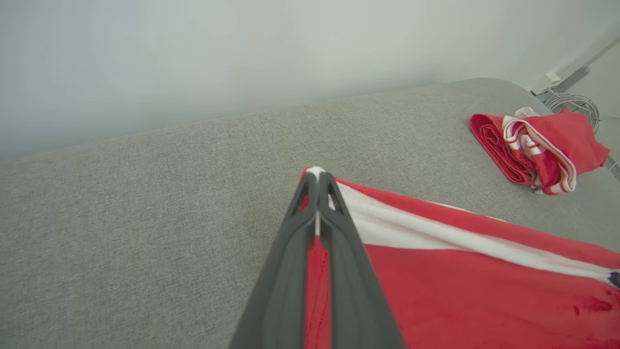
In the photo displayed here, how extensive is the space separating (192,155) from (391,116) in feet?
0.797

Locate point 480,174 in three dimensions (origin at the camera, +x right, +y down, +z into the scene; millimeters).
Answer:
(210, 9, 285)

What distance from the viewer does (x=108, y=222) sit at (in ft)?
0.584

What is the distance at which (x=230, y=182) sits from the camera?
8.46 inches

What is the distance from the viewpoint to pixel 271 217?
20.4 cm

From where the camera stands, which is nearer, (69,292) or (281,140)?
(69,292)

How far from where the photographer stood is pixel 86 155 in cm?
20.6

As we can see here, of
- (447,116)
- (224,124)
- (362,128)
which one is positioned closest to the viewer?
(224,124)

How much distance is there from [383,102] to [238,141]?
0.675ft

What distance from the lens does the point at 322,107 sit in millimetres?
296

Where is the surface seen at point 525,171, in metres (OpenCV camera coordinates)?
(0.263, 0.006, 0.279)

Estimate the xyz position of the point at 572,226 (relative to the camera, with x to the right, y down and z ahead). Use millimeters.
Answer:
(333, 75, 280)

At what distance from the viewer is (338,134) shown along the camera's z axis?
27.4 cm

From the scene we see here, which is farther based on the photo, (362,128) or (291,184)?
(362,128)

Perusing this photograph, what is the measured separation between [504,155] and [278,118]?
0.948 feet

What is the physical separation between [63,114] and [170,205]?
0.221 meters

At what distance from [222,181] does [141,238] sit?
7.4cm

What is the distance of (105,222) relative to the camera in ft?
0.581

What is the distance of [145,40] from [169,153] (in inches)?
5.62

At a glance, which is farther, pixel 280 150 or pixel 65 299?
pixel 280 150

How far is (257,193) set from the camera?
21.4cm

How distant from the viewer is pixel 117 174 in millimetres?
200

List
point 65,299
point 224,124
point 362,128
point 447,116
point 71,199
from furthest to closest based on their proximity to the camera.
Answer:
point 447,116 > point 362,128 > point 224,124 > point 71,199 > point 65,299
